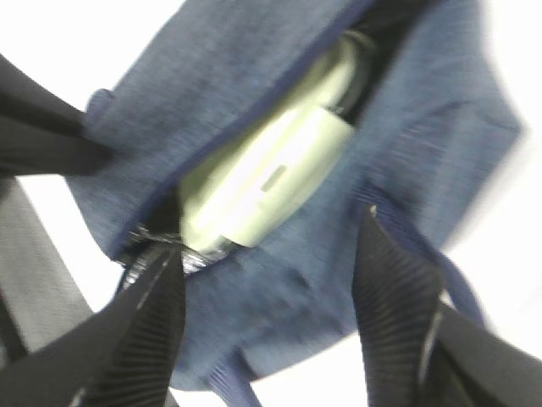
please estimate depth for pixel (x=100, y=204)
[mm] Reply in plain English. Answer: From the lens, pixel (x=100, y=204) is about 226mm away.
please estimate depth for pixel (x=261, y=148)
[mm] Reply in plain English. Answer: From the lens, pixel (x=261, y=148) is about 197mm away.
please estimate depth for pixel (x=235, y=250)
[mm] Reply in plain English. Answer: From the lens, pixel (x=235, y=250) is about 219mm away.
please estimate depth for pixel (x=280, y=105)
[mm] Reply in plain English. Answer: From the lens, pixel (x=280, y=105) is about 194mm away.
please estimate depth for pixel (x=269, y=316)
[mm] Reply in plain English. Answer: From the lens, pixel (x=269, y=316) is about 189mm away.
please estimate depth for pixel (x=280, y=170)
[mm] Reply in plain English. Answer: From the lens, pixel (x=280, y=170) is about 194mm away.
